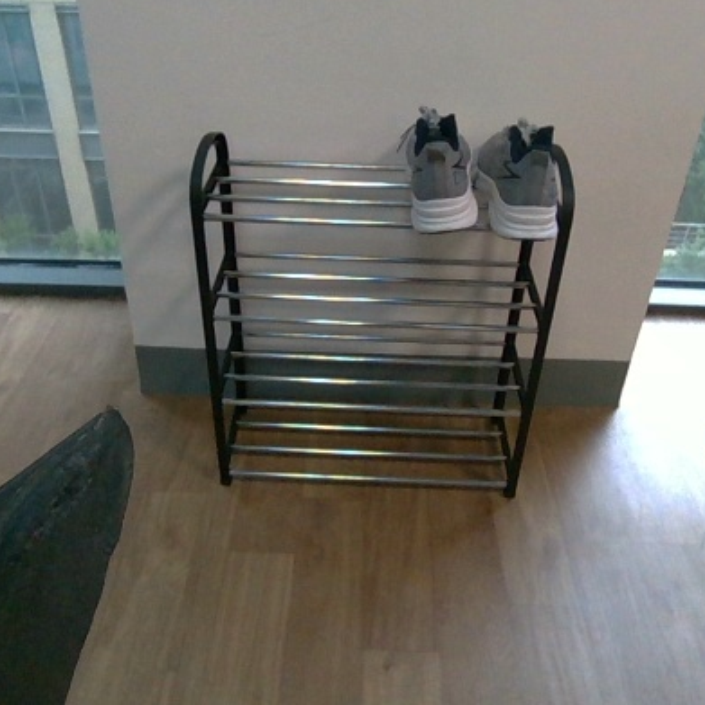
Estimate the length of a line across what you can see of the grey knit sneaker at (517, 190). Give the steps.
Actual size ≈ 14.2 cm
Opposite edges: (517, 125), (517, 238)
Size in the image = 238 - 125 = 113 px
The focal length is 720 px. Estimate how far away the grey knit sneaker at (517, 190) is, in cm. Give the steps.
Depth = focal length × actual size / size in the image = 720 × 14.2 / 113 = 90.5 cm
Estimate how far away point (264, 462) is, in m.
1.105
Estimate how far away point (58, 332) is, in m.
1.435
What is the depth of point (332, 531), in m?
0.999
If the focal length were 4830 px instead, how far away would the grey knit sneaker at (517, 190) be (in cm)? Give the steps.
Depth = focal length × actual size / size in the image = 4830 × 14.2 / 113 = 607.0 cm
